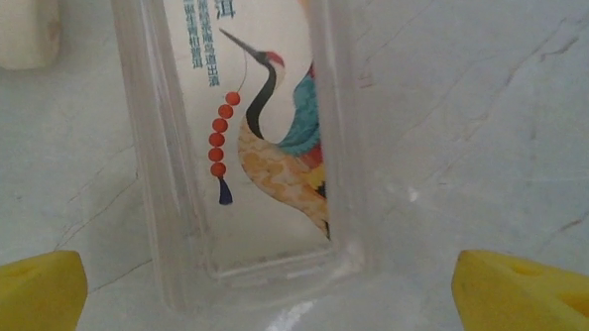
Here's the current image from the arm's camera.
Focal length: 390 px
If the crane-label bottle @ (242,104) tows the cream cap @ (4,9) behind it, which way is the pair heading in the image, right or left? Right.
If a card slides sideways across the lens and the cream cap @ (4,9) is still visible after the crane-label bottle @ (242,104) is hidden, which side did the card come from, right or left? Right.
